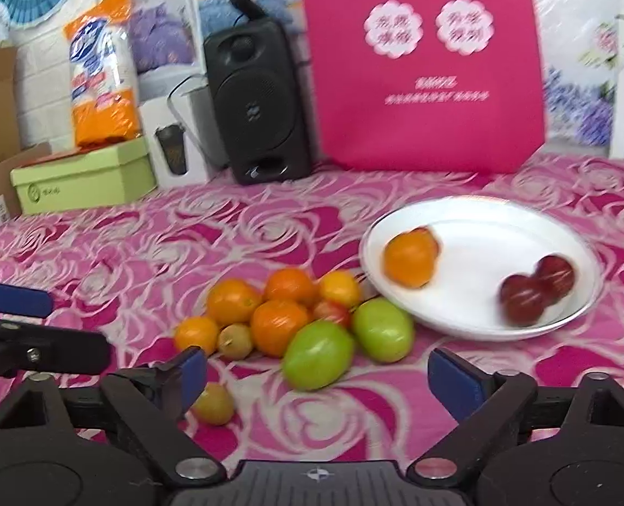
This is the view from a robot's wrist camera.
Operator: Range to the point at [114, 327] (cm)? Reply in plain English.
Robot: Roughly 31.6 cm from the viewpoint.
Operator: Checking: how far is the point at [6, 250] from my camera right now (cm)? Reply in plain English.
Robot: That's 50.4 cm.
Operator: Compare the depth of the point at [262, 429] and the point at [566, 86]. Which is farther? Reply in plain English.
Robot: The point at [566, 86], I'd say.
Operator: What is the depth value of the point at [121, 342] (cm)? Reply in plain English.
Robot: I'd estimate 29.7 cm.
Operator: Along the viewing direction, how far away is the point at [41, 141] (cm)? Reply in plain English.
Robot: I'd estimate 72.8 cm.
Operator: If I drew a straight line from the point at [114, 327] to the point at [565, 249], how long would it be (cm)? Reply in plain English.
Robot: Estimated: 40.1 cm.
